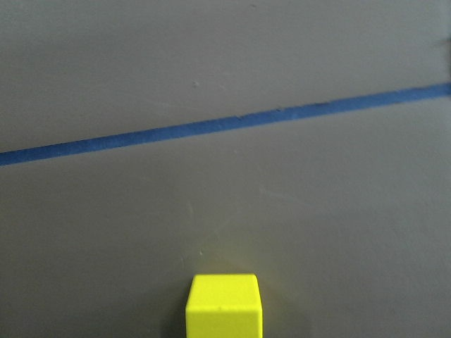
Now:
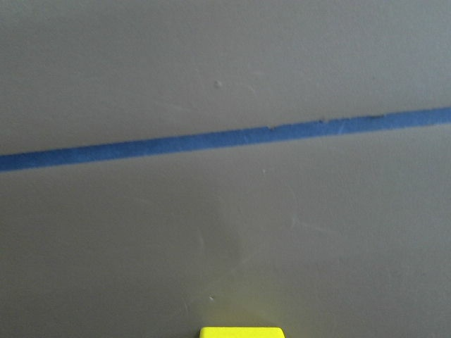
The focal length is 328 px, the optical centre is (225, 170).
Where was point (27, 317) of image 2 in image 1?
[61, 270]
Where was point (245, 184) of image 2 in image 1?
[222, 163]
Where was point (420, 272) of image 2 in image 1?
[364, 229]
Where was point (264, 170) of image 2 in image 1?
[237, 152]
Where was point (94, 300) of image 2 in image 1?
[110, 255]
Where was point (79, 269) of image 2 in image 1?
[99, 232]
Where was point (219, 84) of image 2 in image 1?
[199, 86]
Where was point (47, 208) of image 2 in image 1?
[72, 186]
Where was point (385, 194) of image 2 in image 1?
[333, 167]
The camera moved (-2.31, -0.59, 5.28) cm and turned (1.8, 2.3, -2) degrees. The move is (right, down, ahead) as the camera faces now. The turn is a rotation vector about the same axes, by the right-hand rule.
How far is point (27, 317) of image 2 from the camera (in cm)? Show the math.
In image 1: (61, 270)
Lens distortion: small
Without the rotation = (61, 270) rotated by (-1.8, -2.3, 2) degrees = (39, 277)
Parallax in y = 277 − 317 = -40 px
Pixels from centre = 277 − 170 = 107 px
Depth = (focal length × move down − pixels from centre × move ahead) / parallax = (328 × (-0.59) − 107 × 5.28) / (-40) = (-193.52 − 564.96) / (-40) = -758.48 / (-40) = 19.0 cm
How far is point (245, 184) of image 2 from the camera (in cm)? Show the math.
In image 1: (222, 163)
Lens distortion: small
Without the rotation = (222, 163) rotated by (-1.8, -2.3, 2) degrees = (209, 173)
Parallax in x = 209 − 245 = -36 px
Pixels from centre = 209 − 225 = -16 px
Depth = (focal length × move right − pixels from centre × move ahead) / parallax = (328 × (-2.31) − (-16) × 5.28) / (-36) = (-757.68 − (-84.48)) / (-36) = -673.2 / (-36) = 18.7 cm
